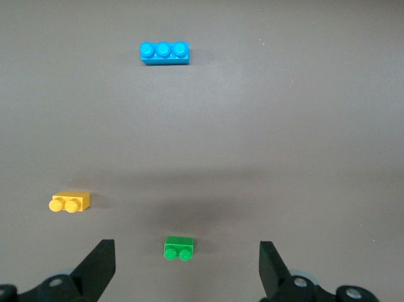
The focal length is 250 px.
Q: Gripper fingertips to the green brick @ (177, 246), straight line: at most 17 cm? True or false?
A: false
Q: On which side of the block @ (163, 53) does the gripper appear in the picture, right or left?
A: right
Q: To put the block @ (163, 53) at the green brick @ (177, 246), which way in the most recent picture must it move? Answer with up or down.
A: down
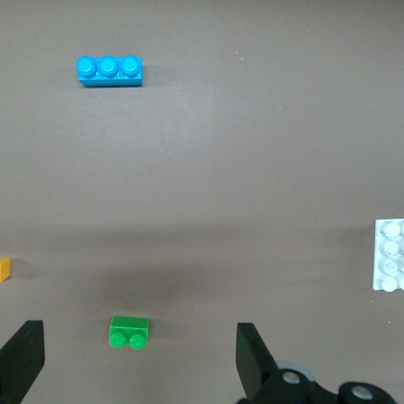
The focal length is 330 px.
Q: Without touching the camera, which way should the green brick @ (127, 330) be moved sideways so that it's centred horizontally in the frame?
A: right
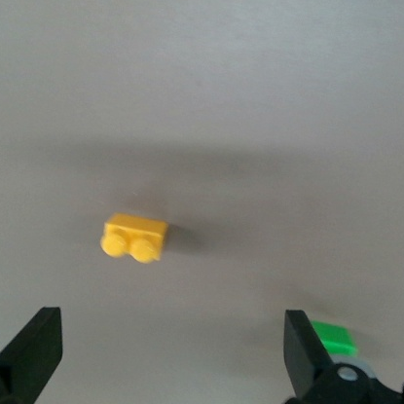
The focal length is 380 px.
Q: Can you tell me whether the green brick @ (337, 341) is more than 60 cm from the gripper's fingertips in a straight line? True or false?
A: false
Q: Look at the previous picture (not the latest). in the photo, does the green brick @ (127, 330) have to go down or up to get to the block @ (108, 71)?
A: up
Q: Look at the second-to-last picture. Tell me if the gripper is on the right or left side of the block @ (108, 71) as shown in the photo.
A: right
